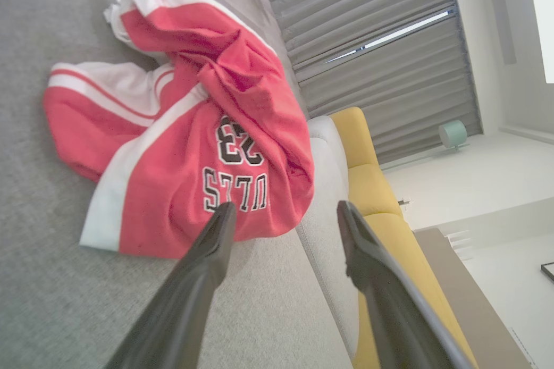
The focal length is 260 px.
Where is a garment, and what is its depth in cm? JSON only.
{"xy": [184, 134], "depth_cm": 14.0}
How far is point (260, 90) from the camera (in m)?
0.140
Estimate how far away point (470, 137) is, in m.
3.273
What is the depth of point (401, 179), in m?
2.877
